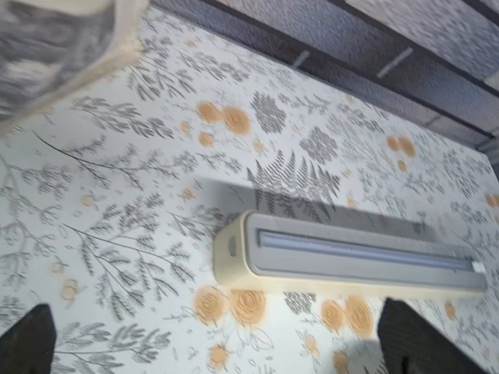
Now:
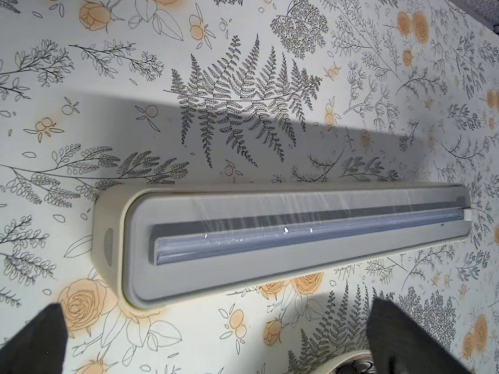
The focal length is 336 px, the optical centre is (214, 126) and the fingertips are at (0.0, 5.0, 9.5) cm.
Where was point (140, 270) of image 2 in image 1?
[254, 251]
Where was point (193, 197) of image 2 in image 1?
[275, 217]
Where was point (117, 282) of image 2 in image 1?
[242, 257]
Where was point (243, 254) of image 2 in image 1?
[310, 254]
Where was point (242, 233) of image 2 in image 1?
[307, 241]
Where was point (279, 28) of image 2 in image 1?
[305, 146]
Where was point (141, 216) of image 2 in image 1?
[251, 222]
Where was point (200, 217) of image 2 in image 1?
[281, 229]
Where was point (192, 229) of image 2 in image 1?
[278, 233]
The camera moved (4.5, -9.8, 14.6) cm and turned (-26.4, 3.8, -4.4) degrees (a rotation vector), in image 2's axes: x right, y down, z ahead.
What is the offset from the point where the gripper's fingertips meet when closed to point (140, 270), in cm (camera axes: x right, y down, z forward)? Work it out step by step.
In image 1: (254, 251)
Lens distortion: small
Corrected for the turn = (254, 251) rotated by (26.4, -3.8, 4.4) degrees = (226, 92)
Shift in y = 92 - 270 = -178 px
Pixels from centre = 92 - 126 = -34 px
Depth = (focal length * move down - pixels from centre * move ahead) / shift = (336 * (-9.8) - (-34) * 14.6) / (-178) = (-3292.8 - (-496.4)) / (-178) = -2796.4 / (-178) = 15.7 cm
Right of the camera ≈ -3.5 cm
Down from the camera ≈ 6.3 cm
From the fingertips = (right, down, depth) - fingertips = (-3.5, 6.3, 15.7) - (0.0, 5.0, 9.5) = (-3.5, 1.3, 6.2) cm
Between the fingers? no
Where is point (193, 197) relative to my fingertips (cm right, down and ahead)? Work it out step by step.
In image 1: (275, 217)
Lens distortion: small
Corrected for the turn = (275, 217) rotated by (26.4, -3.8, 4.4) degrees = (250, 63)
Shift in y = 63 - 197 = -134 px
Pixels from centre = 63 - 126 = -63 px
Depth = (focal length * move down - pixels from centre * move ahead) / shift = (336 * (-9.8) - (-63) * 14.6) / (-134) = (-3292.8 - (-919.8)) / (-134) = -2373 / (-134) = 17.7 cm
Right of the camera ≈ -1.1 cm
Down from the camera ≈ 3.5 cm
From the fingertips = (right, down, depth) - fingertips = (-1.1, 3.5, 17.7) - (0.0, 5.0, 9.5) = (-1.1, -1.5, 8.2) cm
Between the fingers? no
